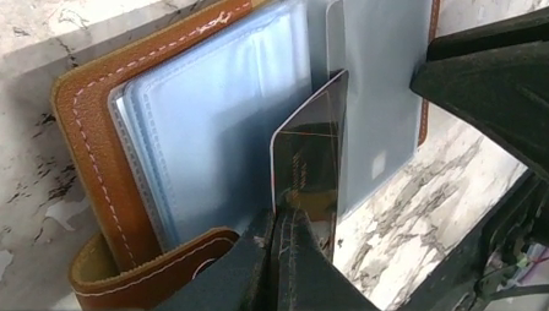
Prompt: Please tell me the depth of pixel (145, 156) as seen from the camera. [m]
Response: Roughly 0.121 metres.

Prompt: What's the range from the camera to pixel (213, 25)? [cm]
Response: Looks like 13.0 centimetres.

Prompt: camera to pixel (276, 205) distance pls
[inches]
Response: Maybe 5.8 inches.

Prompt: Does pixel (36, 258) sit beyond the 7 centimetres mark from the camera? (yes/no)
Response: Yes

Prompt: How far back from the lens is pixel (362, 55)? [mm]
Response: Looks like 173 millimetres.

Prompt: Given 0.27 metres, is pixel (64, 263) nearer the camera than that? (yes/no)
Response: Yes

